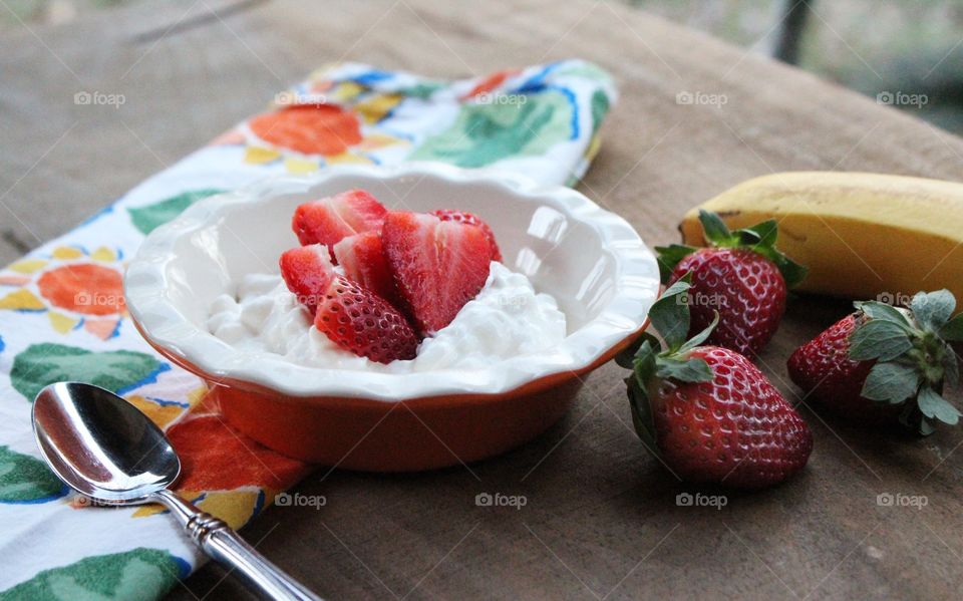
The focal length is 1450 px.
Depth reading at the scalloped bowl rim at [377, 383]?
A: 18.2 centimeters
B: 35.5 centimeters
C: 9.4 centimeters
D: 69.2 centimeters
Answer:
B
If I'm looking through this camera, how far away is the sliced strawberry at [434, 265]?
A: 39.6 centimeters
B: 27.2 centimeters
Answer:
A
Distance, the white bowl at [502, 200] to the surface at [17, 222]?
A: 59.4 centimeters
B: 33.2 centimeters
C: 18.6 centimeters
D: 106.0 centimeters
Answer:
C
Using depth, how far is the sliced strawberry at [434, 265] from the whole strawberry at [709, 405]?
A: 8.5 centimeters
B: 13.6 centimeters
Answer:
A
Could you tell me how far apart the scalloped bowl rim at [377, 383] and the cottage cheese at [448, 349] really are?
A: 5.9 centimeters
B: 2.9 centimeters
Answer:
B
